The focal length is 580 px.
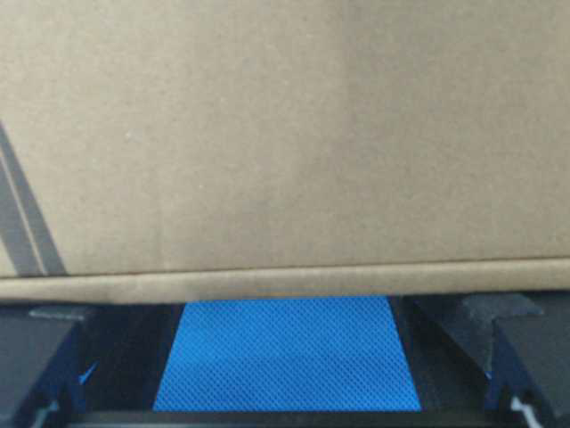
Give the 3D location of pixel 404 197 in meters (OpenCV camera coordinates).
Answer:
(0.019, -0.004, 0.090)

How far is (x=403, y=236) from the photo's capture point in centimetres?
9.3

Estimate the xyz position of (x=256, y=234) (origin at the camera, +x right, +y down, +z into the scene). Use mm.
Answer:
(-4, 2, 93)

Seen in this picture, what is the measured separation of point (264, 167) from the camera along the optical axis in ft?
0.288

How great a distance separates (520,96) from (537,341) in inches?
1.42

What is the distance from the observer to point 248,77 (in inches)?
3.20

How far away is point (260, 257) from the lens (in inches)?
3.75

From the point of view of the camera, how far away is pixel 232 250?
0.311 feet

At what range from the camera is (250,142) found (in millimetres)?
86

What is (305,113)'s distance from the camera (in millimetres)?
84

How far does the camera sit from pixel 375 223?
92 millimetres

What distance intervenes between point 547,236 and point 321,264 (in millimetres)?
37

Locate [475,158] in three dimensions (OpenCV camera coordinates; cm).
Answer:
(2.9, -1.0, 8.7)

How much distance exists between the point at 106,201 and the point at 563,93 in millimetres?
70

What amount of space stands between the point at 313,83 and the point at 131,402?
0.080 meters

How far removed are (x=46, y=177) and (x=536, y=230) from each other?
7.8 cm

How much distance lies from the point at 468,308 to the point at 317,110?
0.141 ft

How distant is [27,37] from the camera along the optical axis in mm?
80
